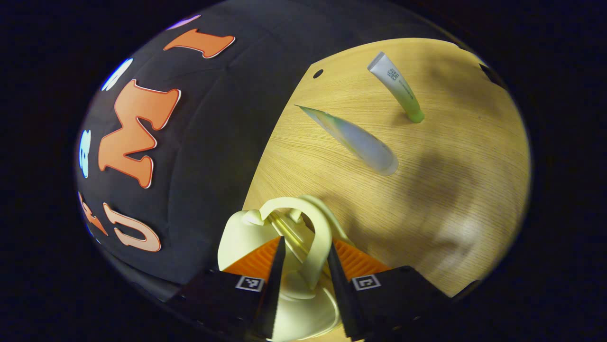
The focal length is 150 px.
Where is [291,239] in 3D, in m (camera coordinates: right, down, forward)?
(-0.014, 0.093, 0.172)

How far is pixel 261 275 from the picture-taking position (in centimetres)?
7.5

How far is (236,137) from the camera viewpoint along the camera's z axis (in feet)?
1.729

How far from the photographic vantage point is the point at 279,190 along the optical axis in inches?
16.45

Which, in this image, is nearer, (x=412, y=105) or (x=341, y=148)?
(x=412, y=105)

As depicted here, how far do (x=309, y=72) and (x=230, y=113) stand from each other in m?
0.399

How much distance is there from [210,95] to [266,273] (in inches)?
23.77

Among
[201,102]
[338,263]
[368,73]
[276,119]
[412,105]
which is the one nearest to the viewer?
[338,263]

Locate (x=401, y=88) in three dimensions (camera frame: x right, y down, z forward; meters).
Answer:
(0.115, -0.112, 0.121)

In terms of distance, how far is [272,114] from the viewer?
0.576 m

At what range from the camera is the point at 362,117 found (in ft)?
0.840

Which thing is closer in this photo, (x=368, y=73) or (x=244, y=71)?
(x=368, y=73)

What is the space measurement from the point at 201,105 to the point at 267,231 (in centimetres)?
52.7

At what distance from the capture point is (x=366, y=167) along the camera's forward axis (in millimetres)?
225

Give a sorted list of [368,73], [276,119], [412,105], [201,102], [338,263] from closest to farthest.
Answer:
[338,263] < [412,105] < [368,73] < [201,102] < [276,119]

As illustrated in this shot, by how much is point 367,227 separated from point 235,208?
60.6cm

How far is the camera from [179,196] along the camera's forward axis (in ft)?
1.483

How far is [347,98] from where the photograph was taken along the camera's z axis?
30.2cm

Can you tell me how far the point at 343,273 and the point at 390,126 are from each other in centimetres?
23.4

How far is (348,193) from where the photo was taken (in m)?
0.236

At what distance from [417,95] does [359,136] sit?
0.594ft

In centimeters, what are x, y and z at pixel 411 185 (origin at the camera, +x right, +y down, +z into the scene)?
(14.0, 1.6, 15.9)
